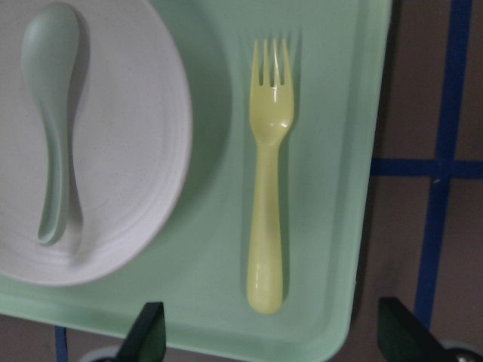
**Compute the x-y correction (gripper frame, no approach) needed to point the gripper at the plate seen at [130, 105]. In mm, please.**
Left 81 mm, up 98 mm.

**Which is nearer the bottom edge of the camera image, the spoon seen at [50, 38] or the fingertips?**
The fingertips.

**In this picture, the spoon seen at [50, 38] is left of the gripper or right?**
Left.

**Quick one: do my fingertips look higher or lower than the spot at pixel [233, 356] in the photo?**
Higher.

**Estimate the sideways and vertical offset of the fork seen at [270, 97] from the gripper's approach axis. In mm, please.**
Right 3 mm, up 101 mm.

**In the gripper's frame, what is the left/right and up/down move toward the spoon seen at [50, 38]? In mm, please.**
Left 125 mm, up 137 mm.

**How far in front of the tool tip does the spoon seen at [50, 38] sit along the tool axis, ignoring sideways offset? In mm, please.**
58 mm.

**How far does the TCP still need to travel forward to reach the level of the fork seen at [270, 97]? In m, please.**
0.045 m.

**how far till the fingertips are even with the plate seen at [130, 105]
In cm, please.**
6.2 cm.

